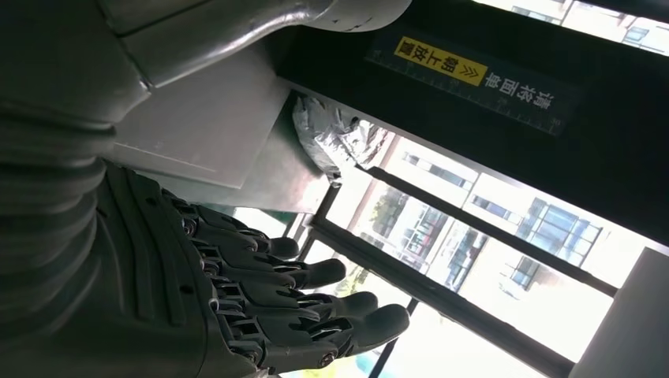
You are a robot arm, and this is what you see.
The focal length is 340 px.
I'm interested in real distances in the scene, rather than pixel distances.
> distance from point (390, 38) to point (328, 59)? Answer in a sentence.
Measured in 3D, the distance from point (390, 38) to point (328, 59) is 7.4 cm.
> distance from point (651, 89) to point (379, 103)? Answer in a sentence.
Measured in 3D, the distance from point (651, 89) to point (379, 103) is 24.7 cm.
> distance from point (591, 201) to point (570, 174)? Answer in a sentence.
Measured in 3D, the distance from point (591, 201) to point (570, 174) is 2.9 cm.
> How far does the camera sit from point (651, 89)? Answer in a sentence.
Relative to the camera, point (651, 89) sits at a depth of 30.4 cm.
